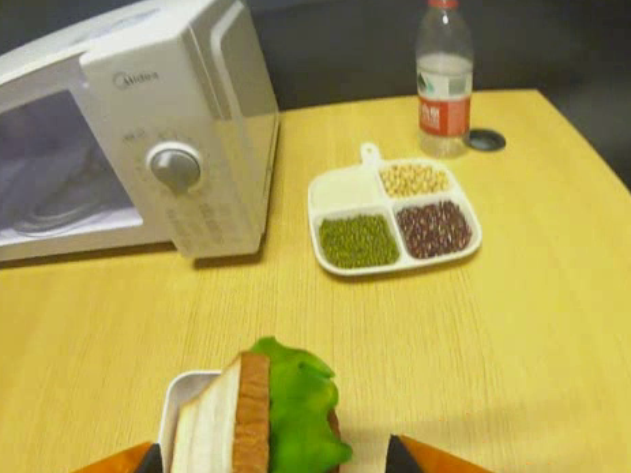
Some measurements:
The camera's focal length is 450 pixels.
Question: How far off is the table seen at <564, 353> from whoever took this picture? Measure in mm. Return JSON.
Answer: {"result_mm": 288}

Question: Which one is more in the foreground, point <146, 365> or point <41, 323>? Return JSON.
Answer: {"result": "point <146, 365>"}

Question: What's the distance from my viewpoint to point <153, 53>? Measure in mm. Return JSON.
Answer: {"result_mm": 251}

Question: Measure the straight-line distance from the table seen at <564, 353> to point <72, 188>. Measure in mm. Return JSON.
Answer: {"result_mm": 544}

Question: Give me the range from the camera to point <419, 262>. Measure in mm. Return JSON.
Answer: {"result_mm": 365}

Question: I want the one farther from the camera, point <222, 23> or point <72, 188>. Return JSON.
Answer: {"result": "point <72, 188>"}

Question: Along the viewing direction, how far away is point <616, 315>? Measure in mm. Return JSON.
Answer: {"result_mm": 302}

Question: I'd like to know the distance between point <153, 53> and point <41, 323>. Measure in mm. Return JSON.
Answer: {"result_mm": 346}

